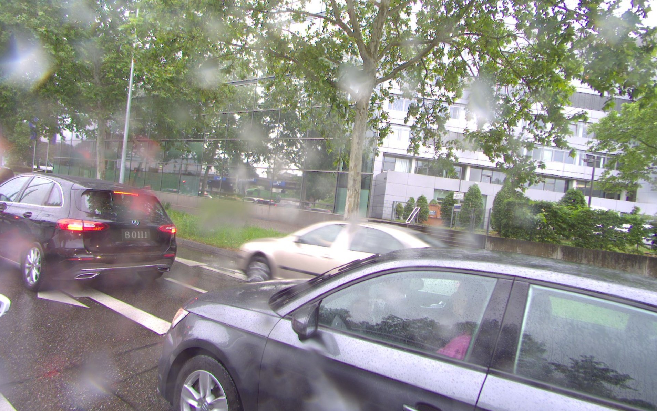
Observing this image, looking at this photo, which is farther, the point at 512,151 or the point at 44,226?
the point at 512,151

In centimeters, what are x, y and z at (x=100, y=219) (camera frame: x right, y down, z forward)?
(-302, 18, 452)

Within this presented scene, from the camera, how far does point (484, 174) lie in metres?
46.0

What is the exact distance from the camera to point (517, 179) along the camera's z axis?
28.1ft

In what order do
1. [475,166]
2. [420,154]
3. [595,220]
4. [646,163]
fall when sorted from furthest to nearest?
1. [475,166]
2. [646,163]
3. [595,220]
4. [420,154]

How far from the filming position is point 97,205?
15.4 ft

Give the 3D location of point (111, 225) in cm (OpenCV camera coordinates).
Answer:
(-289, 25, 452)

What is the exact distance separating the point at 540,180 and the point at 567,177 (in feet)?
151

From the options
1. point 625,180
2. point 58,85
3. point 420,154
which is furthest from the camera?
point 625,180

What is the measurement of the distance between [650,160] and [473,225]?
1483 cm

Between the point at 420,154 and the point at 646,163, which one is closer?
the point at 420,154

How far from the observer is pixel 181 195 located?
93.6 feet

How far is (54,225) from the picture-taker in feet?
14.2

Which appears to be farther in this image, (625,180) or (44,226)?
(625,180)

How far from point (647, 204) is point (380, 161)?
31473 mm

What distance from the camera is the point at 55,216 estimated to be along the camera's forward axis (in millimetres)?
4375

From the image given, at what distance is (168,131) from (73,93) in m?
4.32

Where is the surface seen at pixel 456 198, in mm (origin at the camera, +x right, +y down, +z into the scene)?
(7964, -439, 21152)

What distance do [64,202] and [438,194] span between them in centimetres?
3788

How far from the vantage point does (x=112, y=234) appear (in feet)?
14.6

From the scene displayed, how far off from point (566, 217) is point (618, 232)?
6.11ft

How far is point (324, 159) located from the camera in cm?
3080

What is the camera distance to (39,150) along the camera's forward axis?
198 ft
